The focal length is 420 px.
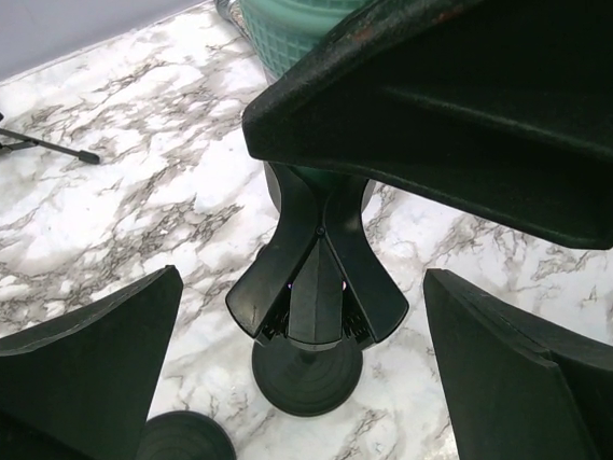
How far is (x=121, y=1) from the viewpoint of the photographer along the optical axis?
0.58 metres

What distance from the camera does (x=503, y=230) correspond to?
491mm

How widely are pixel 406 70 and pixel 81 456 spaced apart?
0.331 feet

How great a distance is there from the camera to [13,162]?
1.675 feet

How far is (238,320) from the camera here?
0.392 feet

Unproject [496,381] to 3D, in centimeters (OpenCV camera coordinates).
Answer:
(4.0, 3.2, 8.8)

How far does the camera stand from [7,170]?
0.51m

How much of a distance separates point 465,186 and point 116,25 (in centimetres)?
65.9

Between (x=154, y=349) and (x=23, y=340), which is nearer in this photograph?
(x=23, y=340)

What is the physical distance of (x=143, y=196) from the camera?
1.628ft

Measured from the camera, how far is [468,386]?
0.346 ft

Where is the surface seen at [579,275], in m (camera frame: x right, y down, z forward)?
(0.314, 0.052, 0.471)

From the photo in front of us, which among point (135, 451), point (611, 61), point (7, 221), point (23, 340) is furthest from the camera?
point (7, 221)

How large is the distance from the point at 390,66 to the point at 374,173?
2.4 cm

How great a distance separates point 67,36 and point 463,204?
653 millimetres

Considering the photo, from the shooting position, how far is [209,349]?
1.401 ft

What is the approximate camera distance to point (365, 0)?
7.1 cm

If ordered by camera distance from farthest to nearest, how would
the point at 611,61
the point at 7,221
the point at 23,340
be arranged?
the point at 7,221 → the point at 23,340 → the point at 611,61

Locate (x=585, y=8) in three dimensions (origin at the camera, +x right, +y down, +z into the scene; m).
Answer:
(0.041, -0.033, 0.059)

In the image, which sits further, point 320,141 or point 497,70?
point 320,141

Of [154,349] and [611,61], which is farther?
[154,349]

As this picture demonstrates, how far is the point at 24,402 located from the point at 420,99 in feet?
0.28

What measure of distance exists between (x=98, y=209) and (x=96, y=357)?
0.44 meters
